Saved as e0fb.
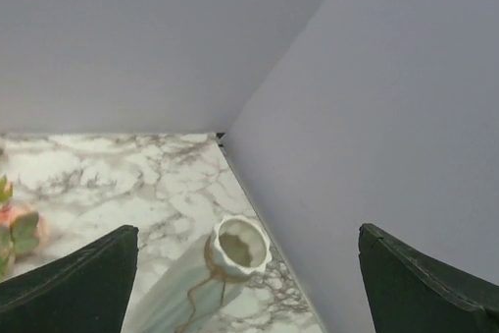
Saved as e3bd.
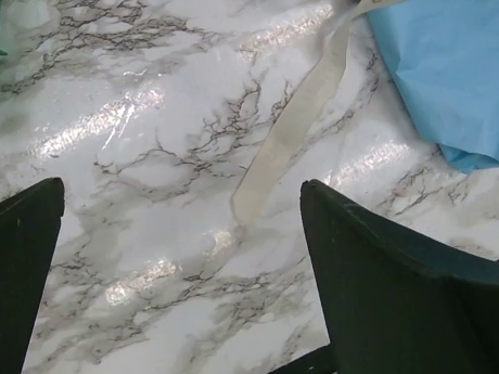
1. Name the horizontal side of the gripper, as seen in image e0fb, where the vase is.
Left
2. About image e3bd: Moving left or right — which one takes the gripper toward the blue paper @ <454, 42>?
Right
